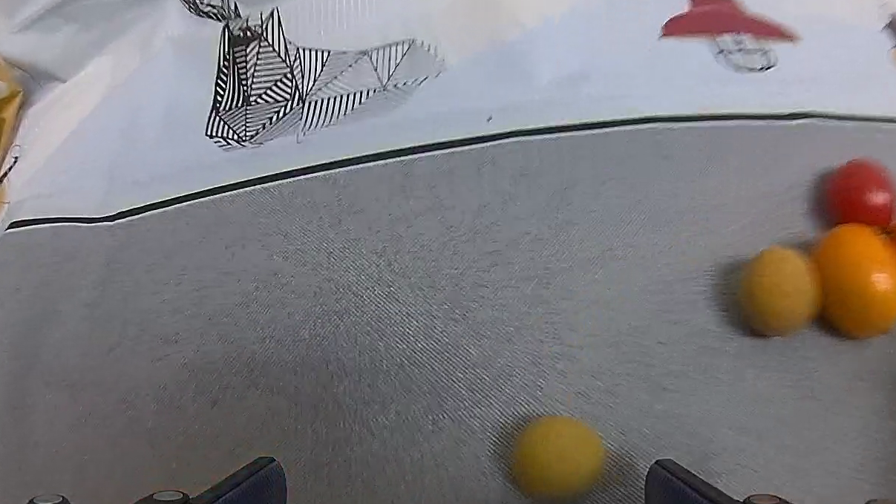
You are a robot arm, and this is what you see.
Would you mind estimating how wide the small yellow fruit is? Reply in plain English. 29 mm wide.
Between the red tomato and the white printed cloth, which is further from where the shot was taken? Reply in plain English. The white printed cloth is further.
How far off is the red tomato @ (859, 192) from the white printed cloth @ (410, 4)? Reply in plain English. I'd say 235 mm.
